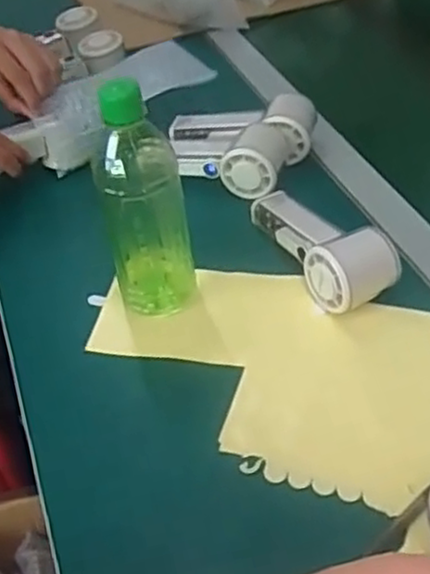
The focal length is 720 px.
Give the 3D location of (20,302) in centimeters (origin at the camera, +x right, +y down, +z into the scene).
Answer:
(-17.3, 1.4, 63.8)

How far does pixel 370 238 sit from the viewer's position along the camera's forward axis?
0.59m

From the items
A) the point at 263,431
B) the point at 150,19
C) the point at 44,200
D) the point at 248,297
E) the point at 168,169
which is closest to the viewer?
the point at 263,431

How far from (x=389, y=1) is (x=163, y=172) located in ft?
2.23

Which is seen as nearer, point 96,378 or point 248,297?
point 96,378

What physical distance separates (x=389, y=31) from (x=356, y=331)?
0.69 meters

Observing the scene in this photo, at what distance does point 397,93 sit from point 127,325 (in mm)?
698

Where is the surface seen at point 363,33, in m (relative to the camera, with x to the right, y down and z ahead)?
(0.224, -0.383, 1.094)

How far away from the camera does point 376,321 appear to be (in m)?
0.59

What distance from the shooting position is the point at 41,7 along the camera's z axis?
126.3cm

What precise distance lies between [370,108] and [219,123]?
1.412 ft

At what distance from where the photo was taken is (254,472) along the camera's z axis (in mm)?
507

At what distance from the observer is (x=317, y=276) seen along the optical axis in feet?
1.95

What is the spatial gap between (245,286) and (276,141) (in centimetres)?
16.8

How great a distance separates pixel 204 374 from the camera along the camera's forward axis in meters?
0.57

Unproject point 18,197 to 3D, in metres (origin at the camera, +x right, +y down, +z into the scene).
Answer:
(-0.205, -0.094, 0.746)

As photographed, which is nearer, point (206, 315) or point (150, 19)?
point (206, 315)

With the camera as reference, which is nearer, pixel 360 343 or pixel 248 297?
pixel 360 343

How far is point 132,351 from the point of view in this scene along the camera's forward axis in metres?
0.60

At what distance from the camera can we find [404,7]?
108.9 cm

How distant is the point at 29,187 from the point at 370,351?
405 mm

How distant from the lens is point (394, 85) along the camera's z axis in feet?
3.66

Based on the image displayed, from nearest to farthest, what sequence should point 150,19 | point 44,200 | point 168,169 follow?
point 168,169
point 44,200
point 150,19
